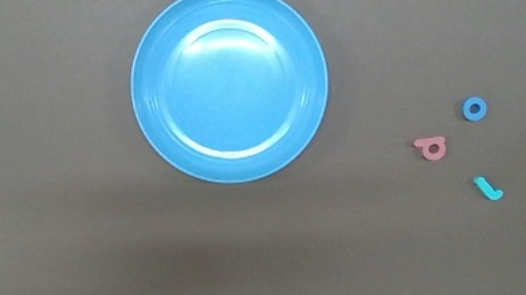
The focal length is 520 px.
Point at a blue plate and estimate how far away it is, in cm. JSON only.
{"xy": [230, 66], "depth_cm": 53.8}
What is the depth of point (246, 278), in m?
0.570
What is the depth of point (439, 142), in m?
0.548
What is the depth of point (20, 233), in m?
0.566
